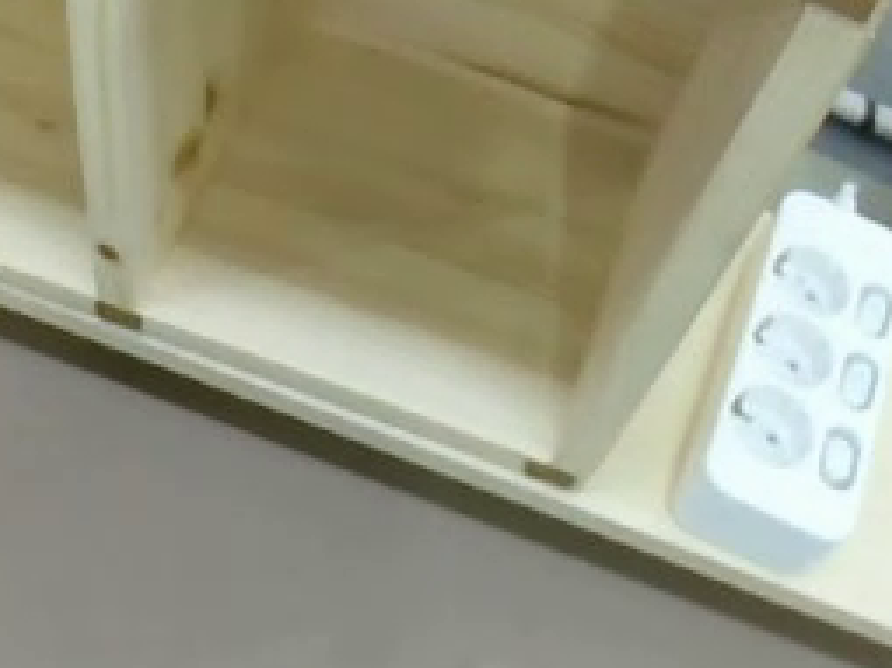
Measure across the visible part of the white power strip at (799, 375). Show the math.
True size ≈ 7.1 cm
Opposite edges: (732, 350), (883, 406)
Apparent size = √((883 − 732)² + (406 − 350)²) = 161 px
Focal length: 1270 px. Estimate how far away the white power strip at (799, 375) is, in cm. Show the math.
Distance from the camera = focal length × true size ÷ apparent size = 1270 × 7.1 ÷ 161 = 56.0 cm
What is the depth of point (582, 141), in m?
0.575
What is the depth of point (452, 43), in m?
0.563
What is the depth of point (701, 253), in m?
0.370
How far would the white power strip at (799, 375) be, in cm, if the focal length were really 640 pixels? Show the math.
Distance from the camera = focal length × true size ÷ apparent size = 640 × 7.1 ÷ 161 = 28.2 cm
